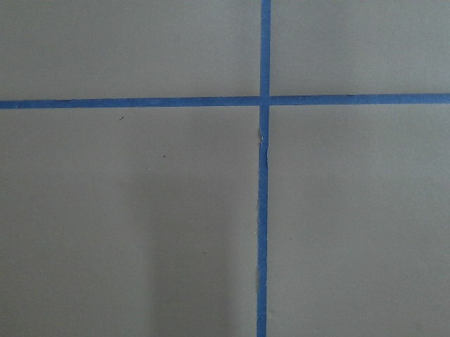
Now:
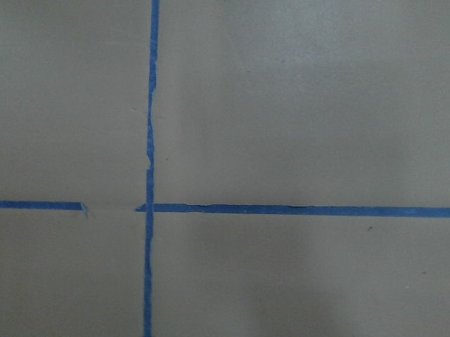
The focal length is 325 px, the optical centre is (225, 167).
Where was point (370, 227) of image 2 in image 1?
[122, 117]
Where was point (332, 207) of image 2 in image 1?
[91, 100]
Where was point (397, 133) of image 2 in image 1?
[147, 30]
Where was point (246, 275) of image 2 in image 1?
[18, 165]
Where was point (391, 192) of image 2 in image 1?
[140, 85]
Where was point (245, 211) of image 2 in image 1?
[17, 106]
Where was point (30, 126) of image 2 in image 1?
out of view
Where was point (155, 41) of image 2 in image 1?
out of view
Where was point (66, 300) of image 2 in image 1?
out of view
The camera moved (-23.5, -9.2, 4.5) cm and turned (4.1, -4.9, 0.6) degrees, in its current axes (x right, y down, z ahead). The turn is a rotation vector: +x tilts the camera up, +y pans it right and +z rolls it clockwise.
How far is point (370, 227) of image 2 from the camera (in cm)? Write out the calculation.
In image 1: (122, 117)
Lens distortion: small
With the camera's turn undone = (122, 117) rotated by (-4.1, 4.9, -0.6) degrees = (152, 142)
Parallax in x = 152 - 370 = -218 px
Pixels from centre = 152 - 225 = -73 px
Depth = (focal length · move right - pixels from centre · move ahead) / parallax = (325 · (-23.5) - (-73) · 4.5) / (-218) = (-7637.5 - (-328.5)) / (-218) = -7309 / (-218) = 33.5 cm
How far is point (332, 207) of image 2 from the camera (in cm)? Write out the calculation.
In image 1: (91, 100)
Lens distortion: small
With the camera's turn undone = (91, 100) rotated by (-4.1, 4.9, -0.6) degrees = (123, 127)
Parallax in x = 123 - 332 = -209 px
Pixels from centre = 123 - 225 = -102 px
Depth = (focal length · move right - pixels from centre · move ahead) / parallax = (325 · (-23.5) - (-102) · 4.5) / (-209) = (-7637.5 - (-459)) / (-209) = -7178.5 / (-209) = 34.3 cm
